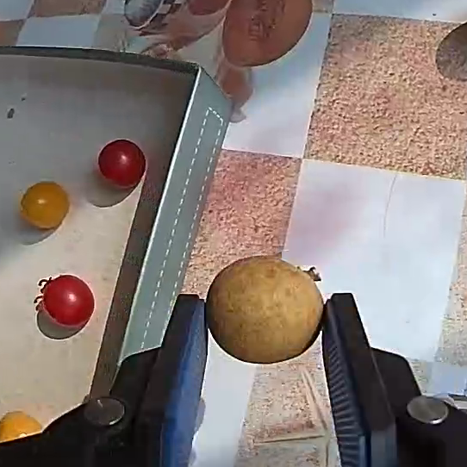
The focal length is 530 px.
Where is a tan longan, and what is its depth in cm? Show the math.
Position in the image: (265, 309)
Edges: (207, 306), (321, 313)
Span in the image = sqrt((321 - 207)**2 + (313 - 306)**2) = 114 px
True span ~ 2.5 cm
Depth = focal length * true span / span in the image = 530 * 2.5 / 114 = 11.6 cm
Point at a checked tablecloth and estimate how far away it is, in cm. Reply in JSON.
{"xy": [361, 211], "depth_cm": 19.3}
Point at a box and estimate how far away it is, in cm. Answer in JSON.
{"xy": [181, 183], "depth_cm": 19.0}
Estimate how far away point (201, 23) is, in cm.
24.1
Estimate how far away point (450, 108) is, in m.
0.191
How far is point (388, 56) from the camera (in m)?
0.205
